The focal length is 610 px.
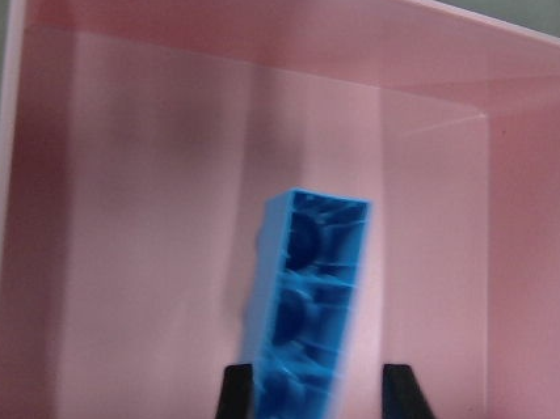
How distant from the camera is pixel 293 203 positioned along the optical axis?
30.2cm

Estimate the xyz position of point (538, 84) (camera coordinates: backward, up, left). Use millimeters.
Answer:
(-354, 74, -152)

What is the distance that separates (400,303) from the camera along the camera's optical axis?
37.1cm

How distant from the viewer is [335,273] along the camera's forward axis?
0.311 meters

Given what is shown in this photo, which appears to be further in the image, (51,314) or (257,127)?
(257,127)

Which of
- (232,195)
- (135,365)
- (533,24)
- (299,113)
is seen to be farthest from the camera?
(533,24)

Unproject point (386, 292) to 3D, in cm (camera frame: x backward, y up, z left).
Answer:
(-36.5, -4.9, -6.3)

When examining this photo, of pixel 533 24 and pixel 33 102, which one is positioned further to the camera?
pixel 533 24

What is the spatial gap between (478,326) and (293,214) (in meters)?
0.175

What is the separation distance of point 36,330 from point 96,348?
0.028 meters

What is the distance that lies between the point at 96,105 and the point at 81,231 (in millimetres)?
59

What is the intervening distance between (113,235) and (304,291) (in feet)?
0.325

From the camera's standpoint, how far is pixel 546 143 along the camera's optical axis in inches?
14.79

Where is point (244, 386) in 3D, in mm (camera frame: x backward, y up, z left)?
(-147, -42, 8)

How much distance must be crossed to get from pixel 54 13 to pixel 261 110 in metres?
0.115

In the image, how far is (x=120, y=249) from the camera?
0.940 feet

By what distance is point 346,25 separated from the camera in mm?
268

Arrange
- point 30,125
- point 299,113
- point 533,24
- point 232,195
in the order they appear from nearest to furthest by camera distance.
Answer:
point 30,125 < point 232,195 < point 299,113 < point 533,24

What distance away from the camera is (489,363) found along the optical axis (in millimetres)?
408

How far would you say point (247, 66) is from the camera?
32.1 cm

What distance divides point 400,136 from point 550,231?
108 mm

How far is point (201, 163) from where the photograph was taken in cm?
30.7

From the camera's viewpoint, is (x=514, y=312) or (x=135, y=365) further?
(x=514, y=312)
